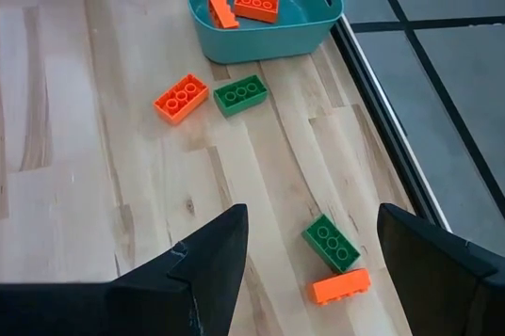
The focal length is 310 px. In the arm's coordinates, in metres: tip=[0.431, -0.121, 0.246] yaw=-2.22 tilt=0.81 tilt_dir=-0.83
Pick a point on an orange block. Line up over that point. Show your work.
Orange block: at (340, 284)
Going straight down, the gripper lands at: (258, 279)
Error right in the image ≈ 0.085 m
Error up in the image ≈ -0.006 m
Image right, in the arm's axes = (cos(yaw), sin(yaw)) = (cos(-2.22), sin(-2.22)) = (-0.605, -0.797)
Image up, in the arm's axes = (-sin(yaw), cos(yaw)) = (0.797, -0.605)
Move = error right × image right + error up × image up = 0.085 × (-0.605, -0.797) + (-0.006) × (0.797, -0.605) = (-0.056, -0.064) m
New position = tip + move = (0.431, -0.121) + (-0.056, -0.064) = (0.375, -0.185) m
Distance to move = √((-0.056)² + (-0.064)²) = 0.085 m
Lined up already (within 0.02 m)? 0.085 ≥ 0.02, so no
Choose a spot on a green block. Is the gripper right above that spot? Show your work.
Green block: at (332, 241)
Going straight down, the gripper lands at: (258, 279)
Error right in the image ≈ 0.082 m
Error up in the image ≈ 0.042 m
Image right, in the arm's axes = (cos(yaw), sin(yaw)) = (cos(-2.22), sin(-2.22)) = (-0.605, -0.797)
Image up, in the arm's axes = (-sin(yaw), cos(yaw)) = (0.797, -0.605)
Move = error right × image right + error up × image up = 0.082 × (-0.605, -0.797) + 0.042 × (0.797, -0.605) = (-0.016, -0.091) m
New position = tip + move = (0.431, -0.121) + (-0.016, -0.091) = (0.415, -0.212) m
Distance to move = √((-0.016)² + (-0.091)²) = 0.092 m
Lined up (within 0.02 m)? 0.092 ≥ 0.02, so no
